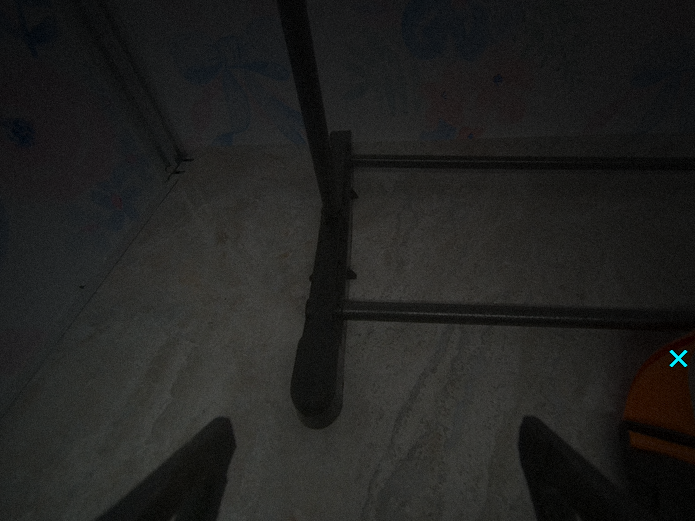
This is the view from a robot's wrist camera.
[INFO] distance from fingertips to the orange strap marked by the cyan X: 19.9 centimetres.
